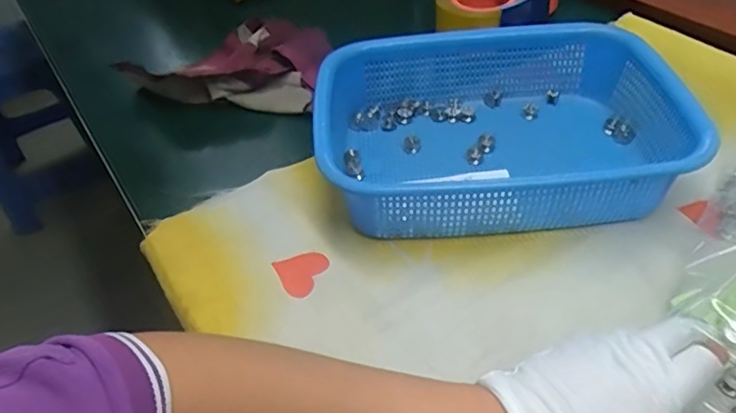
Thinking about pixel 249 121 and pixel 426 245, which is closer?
pixel 426 245

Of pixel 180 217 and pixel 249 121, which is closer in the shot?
pixel 180 217

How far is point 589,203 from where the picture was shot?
1.294 feet

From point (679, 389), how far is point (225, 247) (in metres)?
0.323

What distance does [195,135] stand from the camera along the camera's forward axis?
1.959ft

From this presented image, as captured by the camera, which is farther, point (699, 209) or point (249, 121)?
point (249, 121)

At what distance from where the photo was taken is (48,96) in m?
1.682

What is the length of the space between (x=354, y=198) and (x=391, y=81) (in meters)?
0.185

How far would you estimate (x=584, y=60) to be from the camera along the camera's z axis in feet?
1.671

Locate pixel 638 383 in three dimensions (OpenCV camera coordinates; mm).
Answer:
(132, 87, 268)

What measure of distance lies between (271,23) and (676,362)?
54.8cm

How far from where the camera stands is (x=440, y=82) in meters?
0.530

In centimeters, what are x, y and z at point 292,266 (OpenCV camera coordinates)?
(-5.7, 4.6, 41.8)

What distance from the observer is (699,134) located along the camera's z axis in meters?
0.381

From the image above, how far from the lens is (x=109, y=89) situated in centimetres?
63.4

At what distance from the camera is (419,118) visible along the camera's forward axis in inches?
20.43

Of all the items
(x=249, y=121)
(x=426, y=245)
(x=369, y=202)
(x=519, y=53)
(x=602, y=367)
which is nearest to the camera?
(x=602, y=367)

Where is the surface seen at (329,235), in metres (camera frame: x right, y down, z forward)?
(-0.030, 0.023, 0.436)

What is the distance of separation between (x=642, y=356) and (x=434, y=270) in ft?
0.504

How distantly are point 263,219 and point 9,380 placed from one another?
0.793 feet

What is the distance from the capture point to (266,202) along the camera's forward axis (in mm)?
470

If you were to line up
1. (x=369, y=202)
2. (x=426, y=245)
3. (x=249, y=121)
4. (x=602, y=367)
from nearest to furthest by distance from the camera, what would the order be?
(x=602, y=367), (x=369, y=202), (x=426, y=245), (x=249, y=121)

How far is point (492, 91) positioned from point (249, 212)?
0.863 ft
